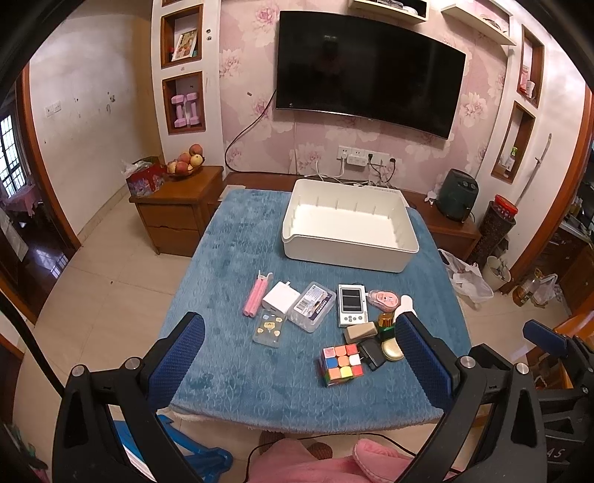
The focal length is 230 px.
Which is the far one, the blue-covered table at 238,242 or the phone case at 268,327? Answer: blue-covered table
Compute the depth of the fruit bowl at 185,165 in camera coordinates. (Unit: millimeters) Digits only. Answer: 1103
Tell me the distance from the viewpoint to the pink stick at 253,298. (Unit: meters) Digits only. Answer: 0.420
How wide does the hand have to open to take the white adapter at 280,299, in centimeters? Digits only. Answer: 5.0
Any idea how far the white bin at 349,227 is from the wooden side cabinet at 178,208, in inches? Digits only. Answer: 35.6
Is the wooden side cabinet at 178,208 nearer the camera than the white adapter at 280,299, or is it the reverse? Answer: white adapter
